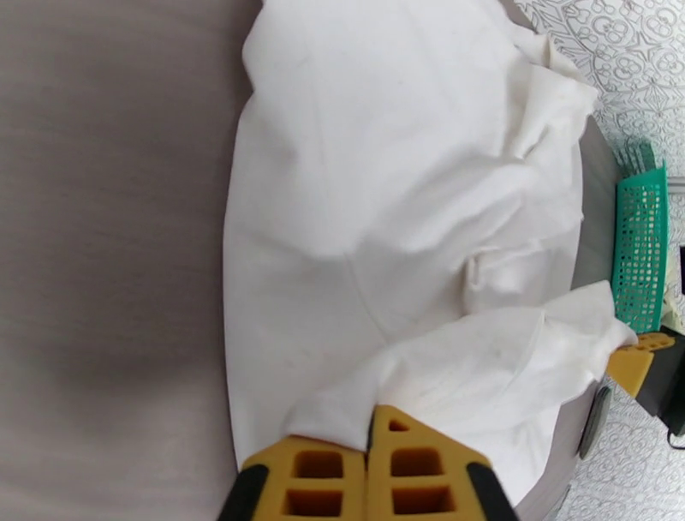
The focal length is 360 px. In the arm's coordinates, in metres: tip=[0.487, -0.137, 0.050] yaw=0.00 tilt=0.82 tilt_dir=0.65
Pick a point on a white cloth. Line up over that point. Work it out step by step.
White cloth: at (405, 196)
Spot straight below the gripper: (296, 394)
Gap right in the image ~ 0.049 m
Gap up in the image ~ 0.070 m
Image right, in the arm's axes = (cos(yaw), sin(yaw)) = (cos(0.00), sin(0.00)) = (1.000, 0.000)
Image up, in the arm's axes = (-sin(yaw), cos(yaw)) = (0.000, 1.000)
Move = gap right * image right + gap up * image up = 0.049 * (1.000, 0.000) + 0.070 * (0.000, 1.000) = (0.049, 0.070) m
Goal = tip + move = (0.487, -0.137) + (0.049, 0.070) = (0.536, -0.067) m
Distance to move = sqrt(0.049**2 + 0.070**2) = 0.085 m
Lined up before moving (within 0.02 m)? 0.085 >= 0.02, so no
